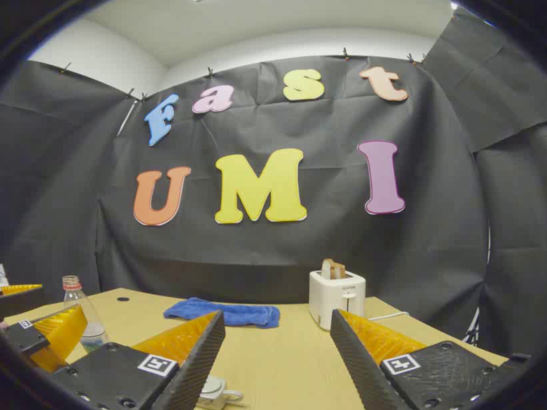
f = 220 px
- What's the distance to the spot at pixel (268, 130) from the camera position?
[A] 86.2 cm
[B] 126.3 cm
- A
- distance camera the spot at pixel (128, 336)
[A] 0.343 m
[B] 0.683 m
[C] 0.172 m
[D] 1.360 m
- A
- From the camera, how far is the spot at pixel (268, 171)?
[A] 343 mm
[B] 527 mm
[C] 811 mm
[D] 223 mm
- C
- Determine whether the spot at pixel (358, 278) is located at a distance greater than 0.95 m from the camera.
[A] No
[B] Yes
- A
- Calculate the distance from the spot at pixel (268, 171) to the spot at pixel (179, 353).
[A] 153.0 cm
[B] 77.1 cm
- B
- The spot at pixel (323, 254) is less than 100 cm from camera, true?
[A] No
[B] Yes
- B
